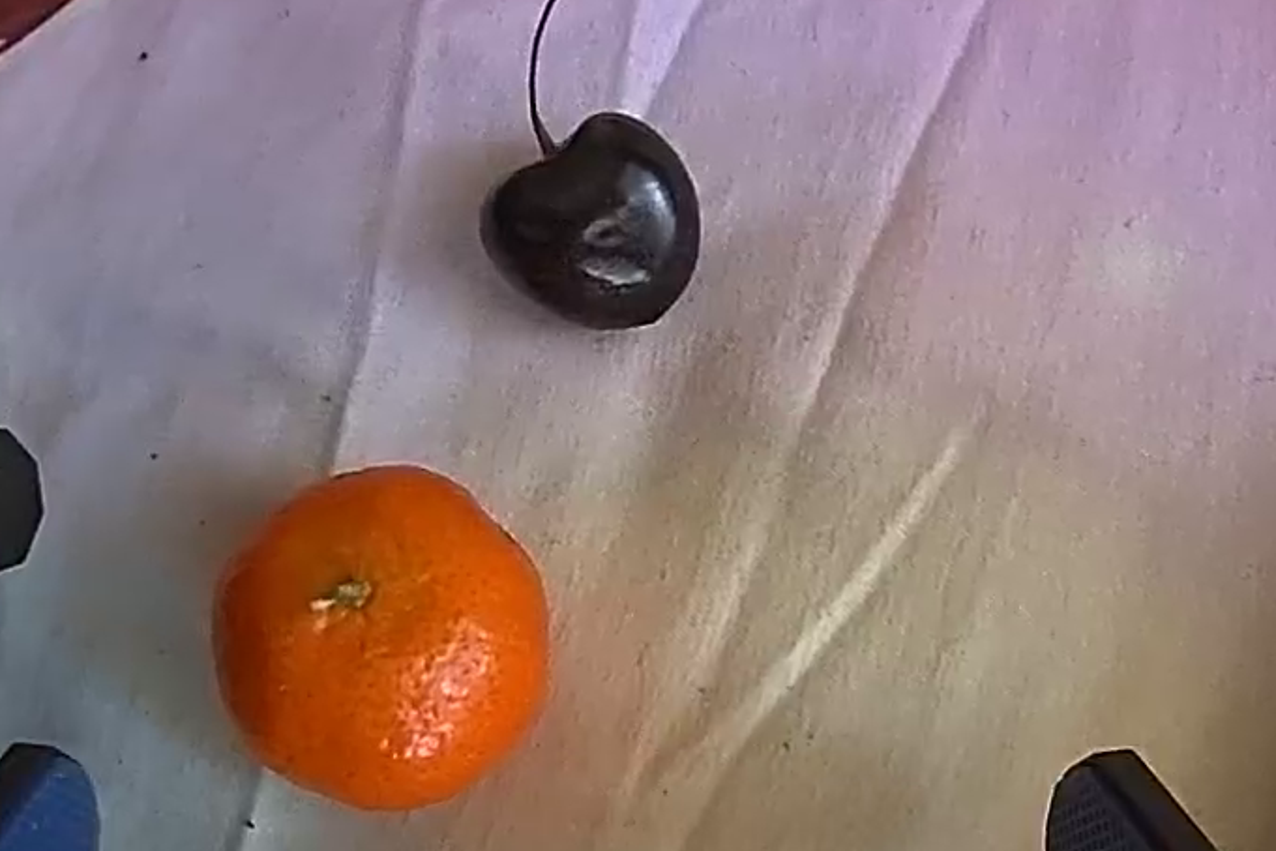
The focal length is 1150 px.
How wide is the tangerine at (379, 630) where the fingers would close on it?
3.8 centimeters.

Can you tell how far the tangerine at (379, 630) is from the camera?
12.1 centimeters.

From the camera, how far is the cartoon-print cloth at (1213, 300)?
13.8 centimeters.

